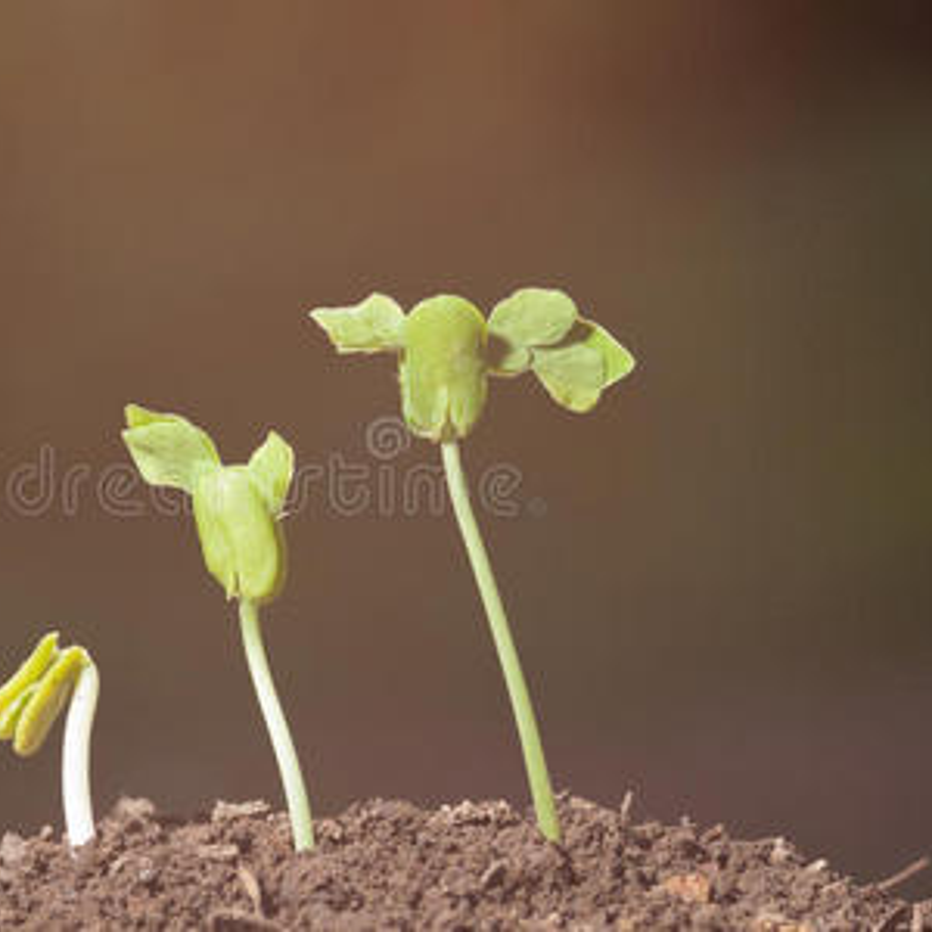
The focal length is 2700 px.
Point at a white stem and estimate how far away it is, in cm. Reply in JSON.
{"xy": [79, 756], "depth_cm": 26.7}
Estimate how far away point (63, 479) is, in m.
0.319
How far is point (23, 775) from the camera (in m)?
0.304
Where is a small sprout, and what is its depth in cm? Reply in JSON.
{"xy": [455, 408], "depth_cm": 26.6}
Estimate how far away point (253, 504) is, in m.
0.258
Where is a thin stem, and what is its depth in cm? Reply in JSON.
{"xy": [501, 644], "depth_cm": 26.6}
